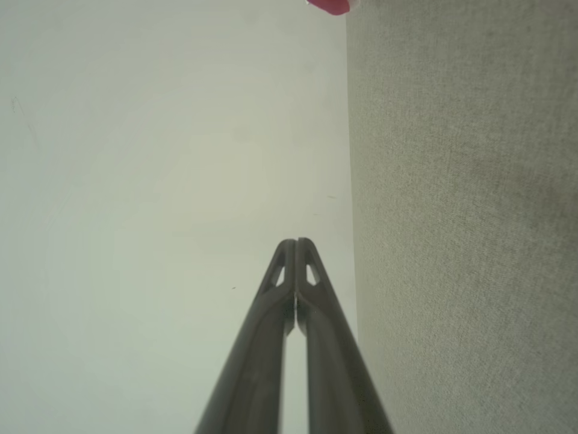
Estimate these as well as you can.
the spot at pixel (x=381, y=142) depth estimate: 8 inches
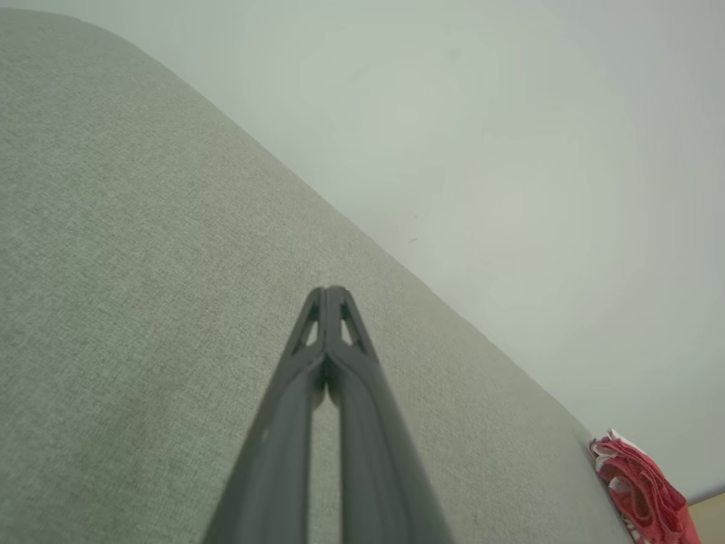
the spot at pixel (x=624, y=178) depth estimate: 24 inches
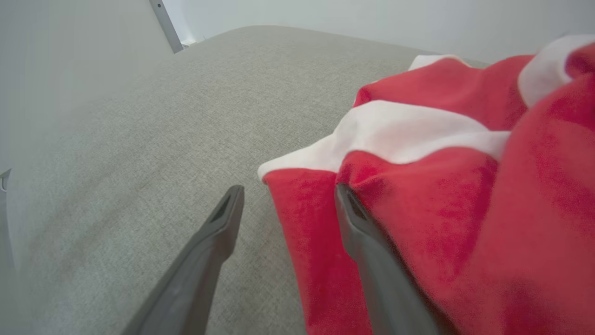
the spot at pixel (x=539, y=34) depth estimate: 11 inches
